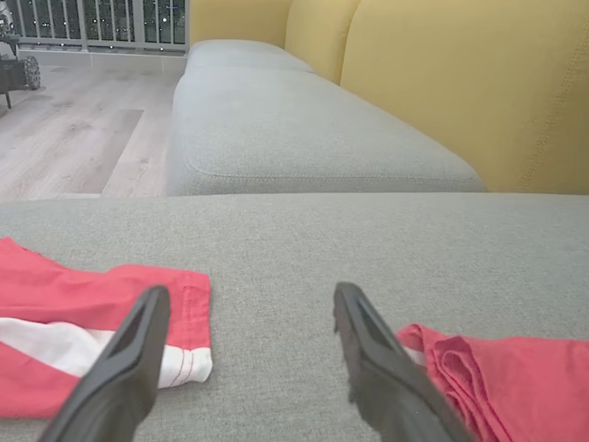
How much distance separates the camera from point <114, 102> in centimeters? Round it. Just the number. 249
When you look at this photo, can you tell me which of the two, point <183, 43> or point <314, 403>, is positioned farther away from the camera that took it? point <183, 43>
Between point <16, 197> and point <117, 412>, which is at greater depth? point <16, 197>
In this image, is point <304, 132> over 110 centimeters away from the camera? no
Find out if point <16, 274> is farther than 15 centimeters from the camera yes
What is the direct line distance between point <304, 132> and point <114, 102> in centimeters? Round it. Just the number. 212
